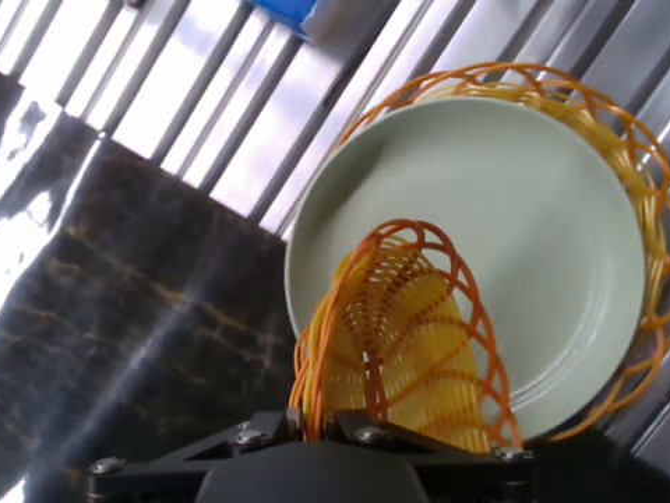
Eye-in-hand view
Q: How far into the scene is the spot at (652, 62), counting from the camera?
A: approx. 37.8 centimetres
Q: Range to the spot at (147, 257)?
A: approx. 43.2 centimetres
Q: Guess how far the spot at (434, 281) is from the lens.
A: approx. 23.0 centimetres
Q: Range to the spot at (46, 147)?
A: approx. 43.7 centimetres
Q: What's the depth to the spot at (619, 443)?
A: approx. 39.7 centimetres
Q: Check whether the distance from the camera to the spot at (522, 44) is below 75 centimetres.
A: yes
